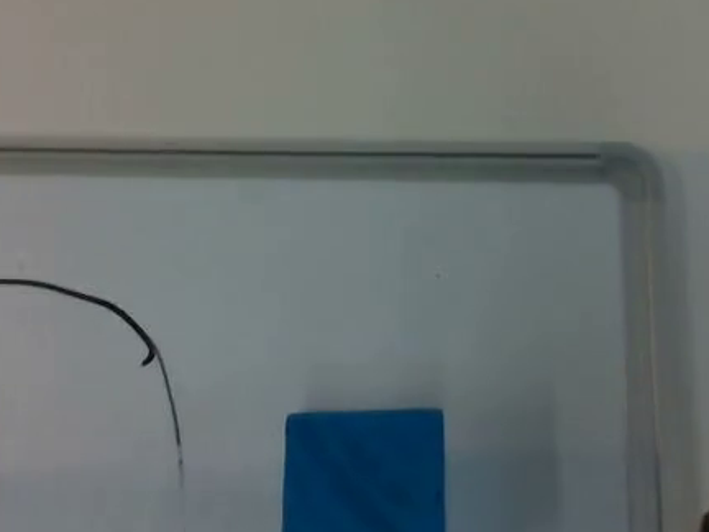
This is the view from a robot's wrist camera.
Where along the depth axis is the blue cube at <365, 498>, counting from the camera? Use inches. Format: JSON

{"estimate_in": 11.7}

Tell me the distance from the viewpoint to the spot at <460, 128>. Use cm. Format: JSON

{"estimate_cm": 41.1}

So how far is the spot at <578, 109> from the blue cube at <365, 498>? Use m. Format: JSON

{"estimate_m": 0.196}

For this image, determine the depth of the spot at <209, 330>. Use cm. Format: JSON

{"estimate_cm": 38.2}

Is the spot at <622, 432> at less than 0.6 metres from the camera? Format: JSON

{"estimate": true}

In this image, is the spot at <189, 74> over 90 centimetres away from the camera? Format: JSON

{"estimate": false}

